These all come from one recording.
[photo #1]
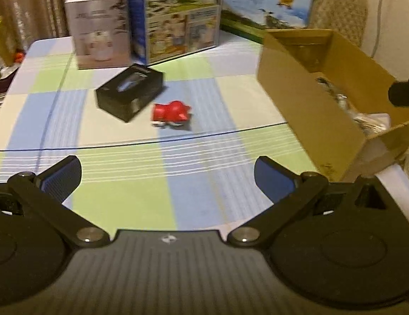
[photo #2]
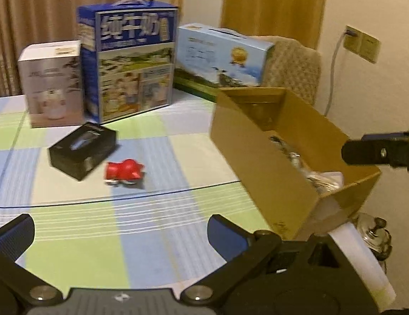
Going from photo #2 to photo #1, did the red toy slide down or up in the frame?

up

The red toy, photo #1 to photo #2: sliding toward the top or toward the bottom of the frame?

toward the bottom

